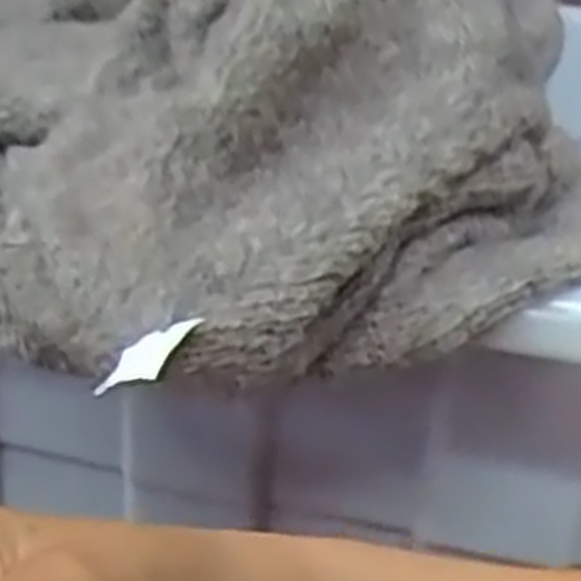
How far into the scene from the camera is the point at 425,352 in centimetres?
45.0

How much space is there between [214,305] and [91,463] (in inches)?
8.20

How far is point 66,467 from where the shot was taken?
588mm

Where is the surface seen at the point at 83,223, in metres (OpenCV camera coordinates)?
(-0.074, -0.024, 0.421)

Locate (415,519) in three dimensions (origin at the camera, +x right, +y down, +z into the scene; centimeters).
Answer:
(5.8, 10.6, 54.7)

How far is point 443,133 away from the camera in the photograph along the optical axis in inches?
17.39

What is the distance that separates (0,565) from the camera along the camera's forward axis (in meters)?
0.25

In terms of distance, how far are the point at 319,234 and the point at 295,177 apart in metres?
0.03

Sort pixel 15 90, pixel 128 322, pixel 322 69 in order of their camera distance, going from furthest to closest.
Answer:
pixel 15 90, pixel 322 69, pixel 128 322

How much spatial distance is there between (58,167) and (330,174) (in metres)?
0.10

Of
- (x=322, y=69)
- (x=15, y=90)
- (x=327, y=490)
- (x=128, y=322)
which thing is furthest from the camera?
(x=327, y=490)

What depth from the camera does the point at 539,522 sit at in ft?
1.75

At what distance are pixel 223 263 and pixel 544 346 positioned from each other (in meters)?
0.14

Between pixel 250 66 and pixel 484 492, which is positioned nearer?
pixel 250 66

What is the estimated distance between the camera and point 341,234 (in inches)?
16.37

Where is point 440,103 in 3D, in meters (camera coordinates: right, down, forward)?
(0.054, -0.068, 0.450)

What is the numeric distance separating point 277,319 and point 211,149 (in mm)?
64

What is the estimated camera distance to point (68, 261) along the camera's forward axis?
40.5cm

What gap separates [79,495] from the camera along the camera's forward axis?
0.60 meters

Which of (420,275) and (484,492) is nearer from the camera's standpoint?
(420,275)

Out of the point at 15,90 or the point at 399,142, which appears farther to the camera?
the point at 15,90

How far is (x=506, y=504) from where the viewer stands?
0.54 m

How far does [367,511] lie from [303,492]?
1.24 inches
